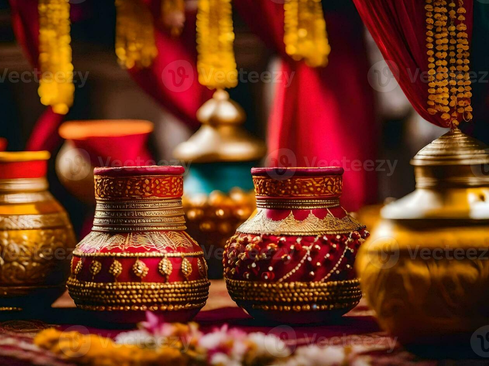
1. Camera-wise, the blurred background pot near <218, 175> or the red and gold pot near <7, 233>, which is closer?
the red and gold pot
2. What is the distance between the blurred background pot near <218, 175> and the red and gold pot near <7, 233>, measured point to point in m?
about 0.39 metres
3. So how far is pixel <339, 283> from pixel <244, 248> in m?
about 0.11 metres
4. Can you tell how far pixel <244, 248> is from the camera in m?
about 1.36 metres
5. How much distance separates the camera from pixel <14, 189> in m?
about 1.48 metres
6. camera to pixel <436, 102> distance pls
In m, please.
about 1.35 metres
